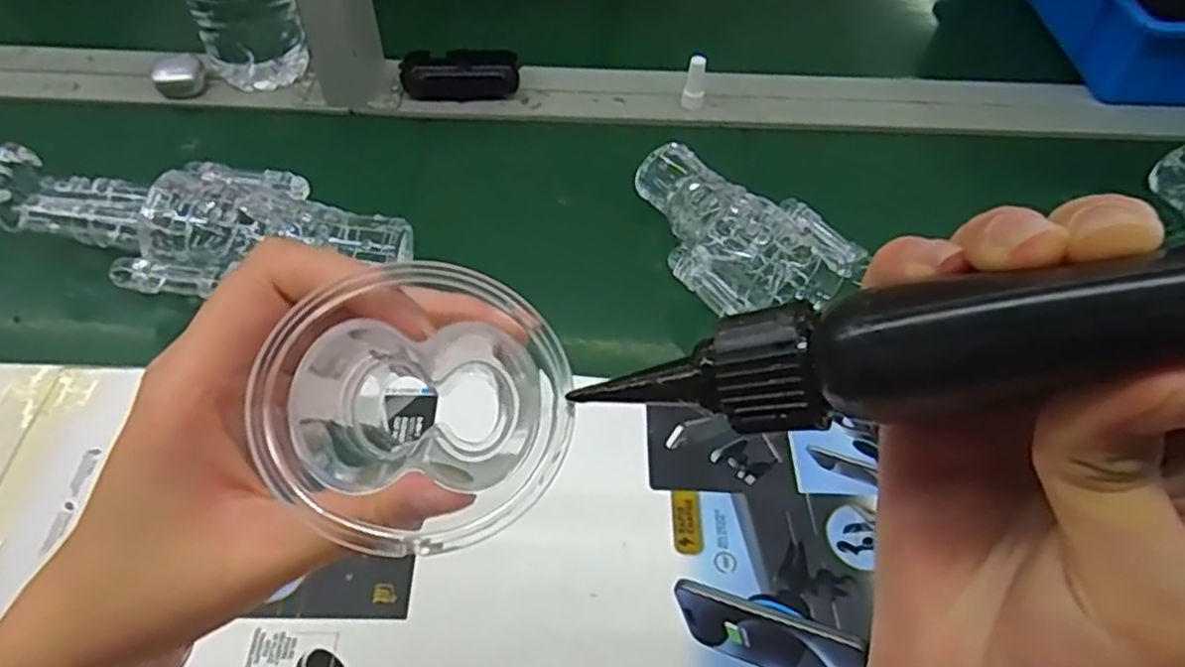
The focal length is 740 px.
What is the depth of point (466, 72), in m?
0.703
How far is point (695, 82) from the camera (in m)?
0.694
